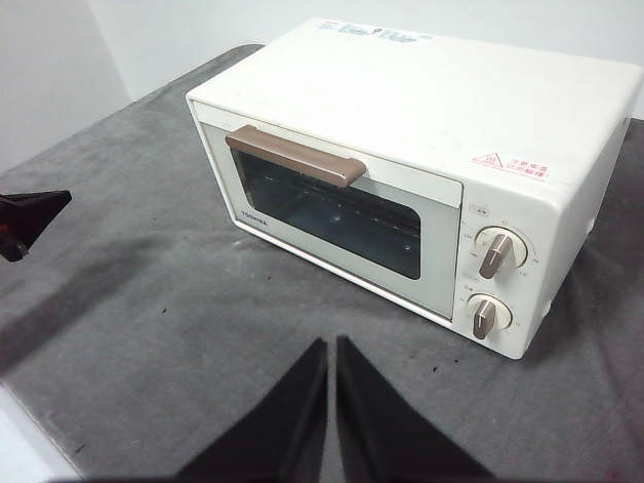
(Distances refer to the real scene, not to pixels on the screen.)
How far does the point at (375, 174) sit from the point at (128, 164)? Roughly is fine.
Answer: 54 cm
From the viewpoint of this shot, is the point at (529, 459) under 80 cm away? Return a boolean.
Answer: true
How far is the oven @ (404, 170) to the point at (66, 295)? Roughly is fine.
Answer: 45 cm
